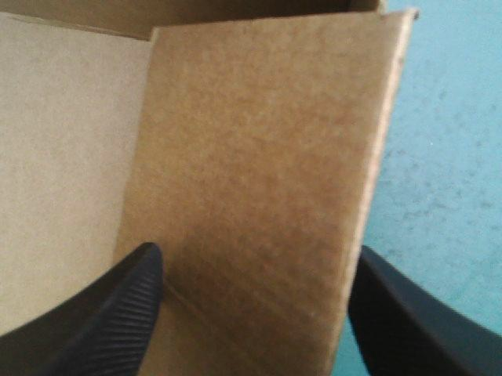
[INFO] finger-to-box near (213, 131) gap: 4.6 cm.
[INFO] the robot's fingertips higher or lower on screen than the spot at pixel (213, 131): Lower.
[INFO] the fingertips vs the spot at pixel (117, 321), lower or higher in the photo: Higher.
